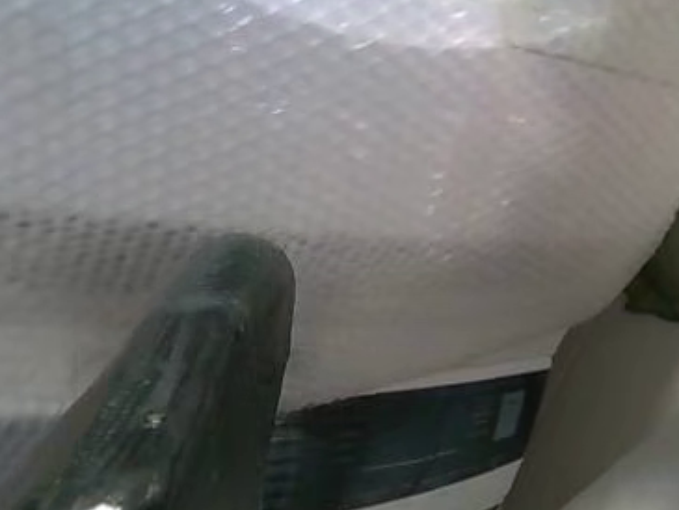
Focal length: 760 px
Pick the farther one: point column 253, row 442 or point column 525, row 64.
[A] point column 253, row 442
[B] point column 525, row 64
[B]
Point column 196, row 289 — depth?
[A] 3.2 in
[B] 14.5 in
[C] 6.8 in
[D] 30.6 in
[A]
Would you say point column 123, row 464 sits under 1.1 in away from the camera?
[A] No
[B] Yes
[A]
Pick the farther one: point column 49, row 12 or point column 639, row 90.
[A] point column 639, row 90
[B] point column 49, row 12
[A]
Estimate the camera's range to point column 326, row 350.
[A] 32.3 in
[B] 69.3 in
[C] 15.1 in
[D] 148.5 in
[C]
